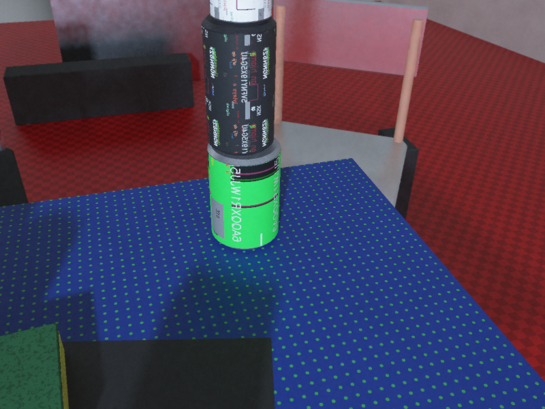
The segment joining the can at (240, 85) and pixel (236, 227) has a length of 15.1 cm.
The actual distance between pixel (270, 55) and pixel (225, 191) is close to 13.9 cm.
The distance between the lens and the can at (240, 85) is 47.6 cm.
The camera depth at pixel (236, 227) is 55.6 cm.
